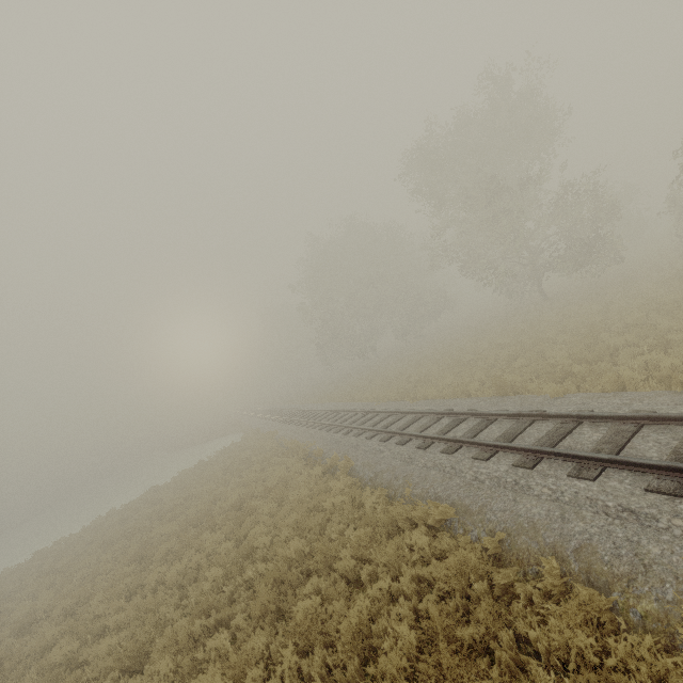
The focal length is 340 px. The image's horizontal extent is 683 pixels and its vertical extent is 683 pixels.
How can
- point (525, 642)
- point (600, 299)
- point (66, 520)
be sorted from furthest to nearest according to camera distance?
1. point (66, 520)
2. point (600, 299)
3. point (525, 642)

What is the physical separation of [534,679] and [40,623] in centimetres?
1659

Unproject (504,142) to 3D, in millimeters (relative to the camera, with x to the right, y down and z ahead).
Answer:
(11929, -14589, 25031)

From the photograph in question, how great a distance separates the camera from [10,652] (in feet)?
33.8

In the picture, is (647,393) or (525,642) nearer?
(525,642)

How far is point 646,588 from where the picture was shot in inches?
165

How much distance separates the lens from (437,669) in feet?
14.3

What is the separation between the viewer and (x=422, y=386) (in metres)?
19.7

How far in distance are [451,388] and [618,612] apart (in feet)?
39.8

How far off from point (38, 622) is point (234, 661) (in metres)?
12.6

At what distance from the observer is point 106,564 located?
14469mm

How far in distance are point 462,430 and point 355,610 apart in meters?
6.22

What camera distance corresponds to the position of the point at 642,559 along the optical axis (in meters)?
4.45

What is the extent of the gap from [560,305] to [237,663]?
25893 millimetres

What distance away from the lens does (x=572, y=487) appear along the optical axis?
19.9 feet

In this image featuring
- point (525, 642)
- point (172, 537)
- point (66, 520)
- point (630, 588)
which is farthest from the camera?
point (66, 520)

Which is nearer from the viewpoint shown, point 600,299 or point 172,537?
point 172,537

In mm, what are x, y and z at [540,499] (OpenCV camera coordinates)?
(3693, 2940, 6336)

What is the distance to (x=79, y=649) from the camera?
919 centimetres

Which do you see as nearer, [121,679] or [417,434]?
[121,679]
